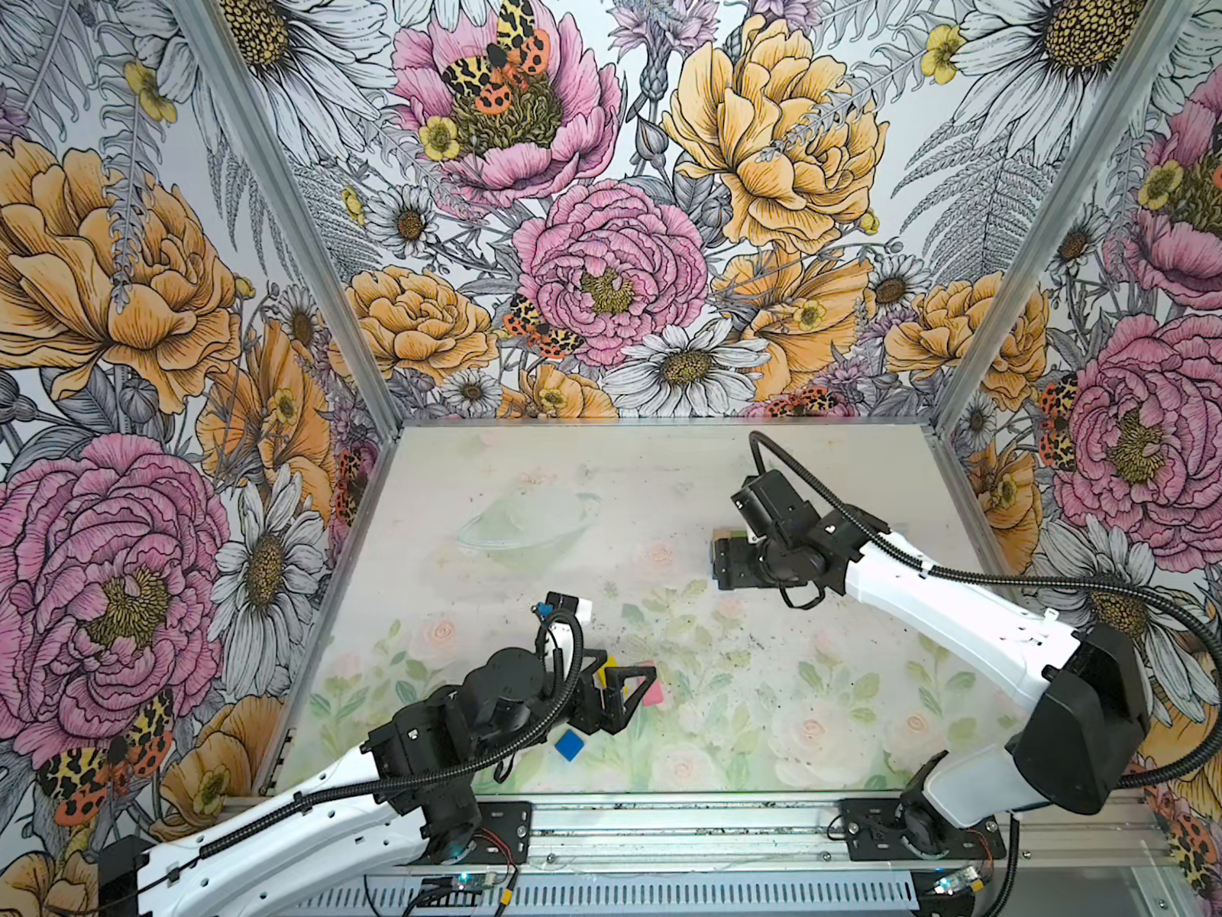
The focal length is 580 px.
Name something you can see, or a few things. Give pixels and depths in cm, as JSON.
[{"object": "white vented cable duct", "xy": [615, 895], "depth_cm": 71.8}, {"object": "blue wood cube near rail", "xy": [570, 745], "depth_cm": 82.1}]
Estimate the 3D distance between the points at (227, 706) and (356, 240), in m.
0.73
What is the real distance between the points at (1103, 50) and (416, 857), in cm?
131.6
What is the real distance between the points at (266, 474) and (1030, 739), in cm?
98.2
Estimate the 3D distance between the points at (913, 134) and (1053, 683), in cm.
78.0
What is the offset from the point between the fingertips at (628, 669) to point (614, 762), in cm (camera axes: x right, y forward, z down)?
-2.2, 9.6, 16.3
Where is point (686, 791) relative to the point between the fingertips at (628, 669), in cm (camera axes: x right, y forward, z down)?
7.8, 7.4, 19.1
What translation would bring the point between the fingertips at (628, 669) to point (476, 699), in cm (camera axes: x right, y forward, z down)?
-13.0, -19.9, -3.9
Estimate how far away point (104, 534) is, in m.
0.61
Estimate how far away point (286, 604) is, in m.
0.92
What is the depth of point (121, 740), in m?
0.63
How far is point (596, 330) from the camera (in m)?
1.11
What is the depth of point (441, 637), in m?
0.93
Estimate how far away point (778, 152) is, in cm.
87.1
